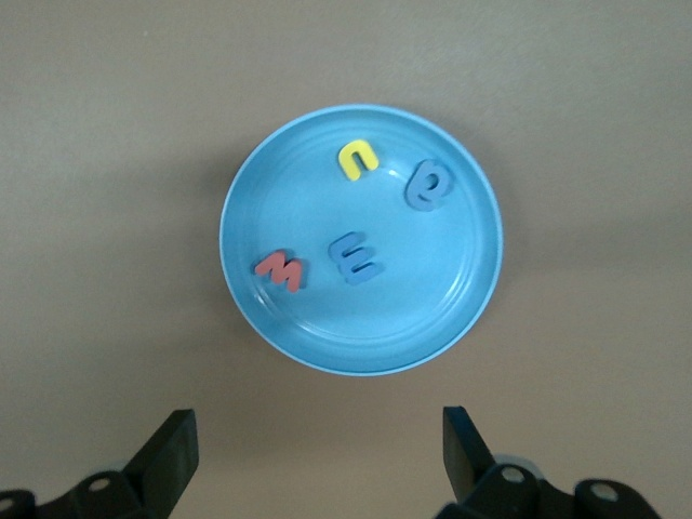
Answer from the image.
Question: Is the fingertip distance to the plate at (357,325) shorter than 0.1 m?
Answer: No.

